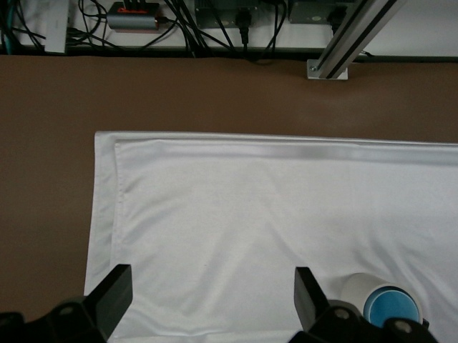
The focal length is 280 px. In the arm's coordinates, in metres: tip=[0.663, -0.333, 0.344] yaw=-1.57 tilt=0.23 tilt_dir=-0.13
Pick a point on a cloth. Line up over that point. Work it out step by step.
Cloth: at (213, 217)
Going straight down, the gripper lands at: (221, 235)
Error right in the picture ≈ -0.014 m
Error up in the picture ≈ 0.032 m
Picture right, in the arm's axes = (cos(yaw), sin(yaw)) = (cos(-1.57), sin(-1.57)) = (0.001, -1.000)
Picture up, in the arm's axes = (-sin(yaw), cos(yaw)) = (1.000, 0.001)
Move = error right · picture right + error up · picture up = -0.014 · (0.001, -1.000) + 0.032 · (1.000, 0.001) = (0.032, 0.014) m
Target = tip + move = (0.663, -0.333) + (0.032, 0.014) = (0.695, -0.319) m
Length of the move = √(0.032² + 0.014²) = 0.035 m
Lined up before the move (within 0.02 m)? 0.035 ≥ 0.02, so no
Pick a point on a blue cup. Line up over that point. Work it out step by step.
Blue cup: at (387, 303)
Going straight down, the gripper lands at: (221, 235)
Error right in the picture ≈ 0.248 m
Error up in the picture ≈ -0.099 m
Picture right, in the arm's axes = (cos(yaw), sin(yaw)) = (cos(-1.57), sin(-1.57)) = (0.001, -1.000)
Picture up, in the arm's axes = (-sin(yaw), cos(yaw)) = (1.000, 0.001)
Move = error right · picture right + error up · picture up = 0.248 · (0.001, -1.000) + (-0.099) · (1.000, 0.001) = (-0.099, -0.248) m
Target = tip + move = (0.663, -0.333) + (-0.099, -0.248) = (0.564, -0.581) m
Length of the move = √((-0.099)² + (-0.248)²) = 0.267 m
Lined up before the move (within 0.02 m)? 0.267 ≥ 0.02, so no
